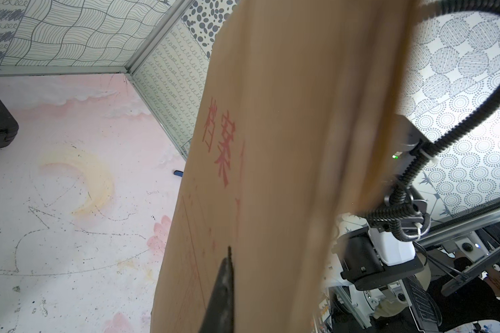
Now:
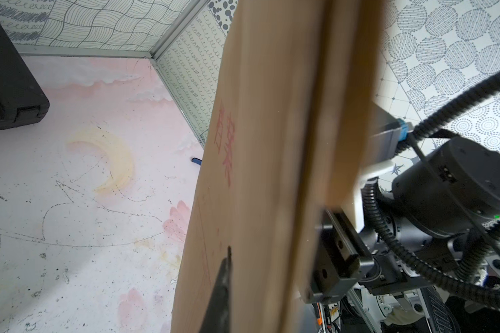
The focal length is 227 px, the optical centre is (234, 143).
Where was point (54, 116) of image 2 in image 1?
[24, 138]
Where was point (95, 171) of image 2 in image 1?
[72, 193]
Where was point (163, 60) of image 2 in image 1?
[139, 74]
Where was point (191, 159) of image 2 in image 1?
[173, 172]
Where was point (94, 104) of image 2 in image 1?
[68, 123]
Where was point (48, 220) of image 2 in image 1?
[21, 250]
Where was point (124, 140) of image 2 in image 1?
[102, 158]
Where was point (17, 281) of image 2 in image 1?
out of view
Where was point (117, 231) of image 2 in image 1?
[98, 254]
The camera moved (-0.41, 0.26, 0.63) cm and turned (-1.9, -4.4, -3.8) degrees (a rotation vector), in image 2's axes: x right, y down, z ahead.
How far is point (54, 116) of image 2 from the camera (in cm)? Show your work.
In image 1: (24, 138)
Lens distortion: small
Corrected for the turn = (24, 138) rotated by (1.9, 4.4, 3.8) degrees = (55, 119)
Parallax in y = 119 - 116 = 3 px, too small to triangulate
Estimated depth: about 47.9 cm
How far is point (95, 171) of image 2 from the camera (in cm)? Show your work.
In image 1: (72, 193)
Lens distortion: small
Corrected for the turn = (72, 193) rotated by (1.9, 4.4, 3.8) degrees = (95, 173)
Parallax in y = 173 - 171 = 2 px, too small to triangulate
Estimated depth: about 49.4 cm
